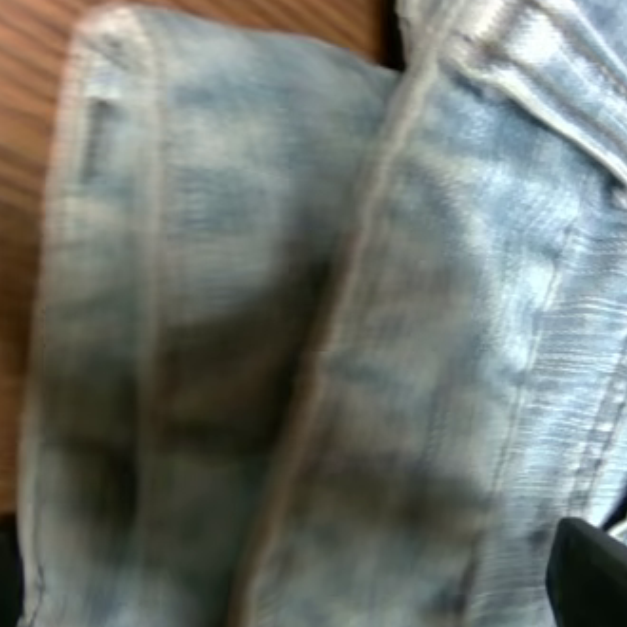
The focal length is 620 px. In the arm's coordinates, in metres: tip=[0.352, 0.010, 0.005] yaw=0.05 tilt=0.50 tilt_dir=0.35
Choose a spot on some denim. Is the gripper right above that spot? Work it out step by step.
Denim: pixel (181, 303)
Going straight down, the gripper lands at: (237, 490)
Error right in the picture ~ -0.008 m
Error up in the picture ~ 0.035 m
Picture right, in the arm's axes = (cos(yaw), sin(yaw)) = (cos(0.05), sin(0.05)) = (0.999, 0.050)
Picture up, in the arm's axes = (-sin(yaw), cos(yaw)) = (-0.050, 0.999)
Move = error right * picture right + error up * picture up = -0.008 * (0.999, 0.050) + 0.035 * (-0.050, 0.999) = (-0.010, 0.035) m
Goal = tip + move = (0.352, 0.010) + (-0.010, 0.035) = (0.342, 0.045) m
Distance to move = sqrt((-0.010)**2 + 0.035**2) = 0.036 m
Lined up (within 0.02 m)? 0.036 >= 0.02, so no
